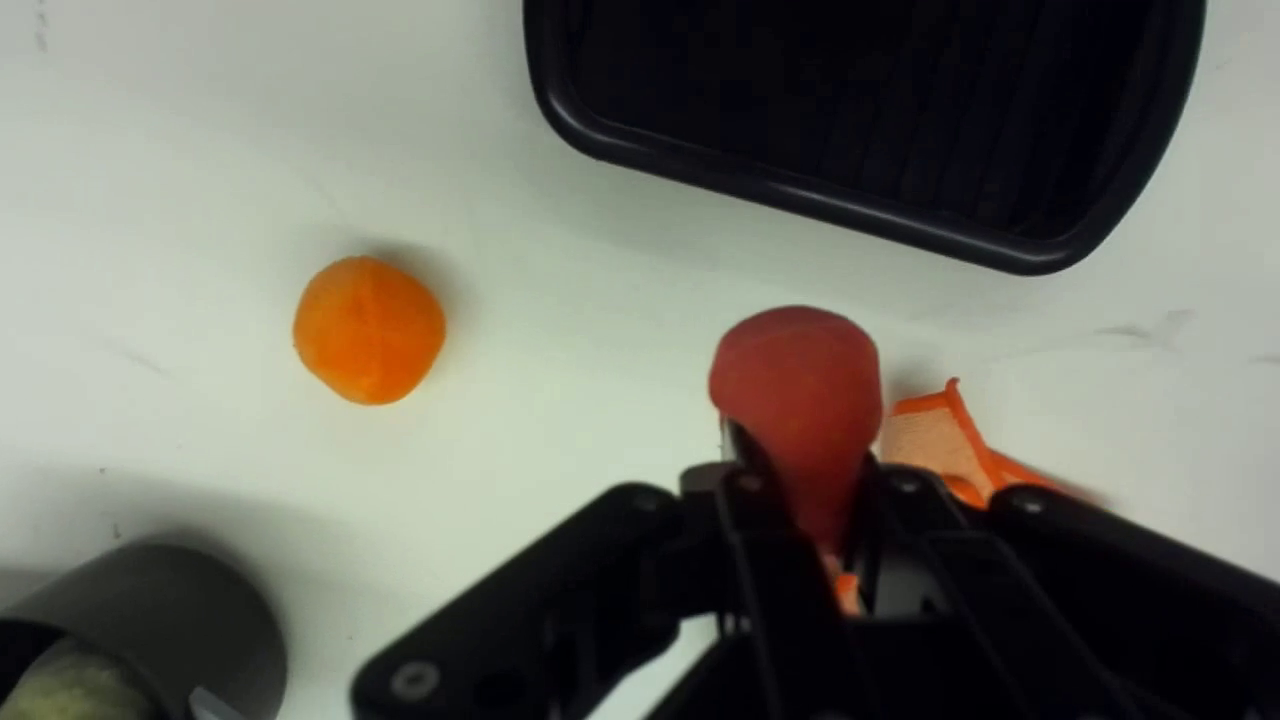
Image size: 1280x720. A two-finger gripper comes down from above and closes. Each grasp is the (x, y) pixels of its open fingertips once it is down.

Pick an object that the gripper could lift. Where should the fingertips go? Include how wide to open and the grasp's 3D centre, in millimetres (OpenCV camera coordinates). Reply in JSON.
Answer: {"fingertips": [[340, 235], [419, 414]], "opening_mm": 80, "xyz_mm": [-109, -15, 303]}

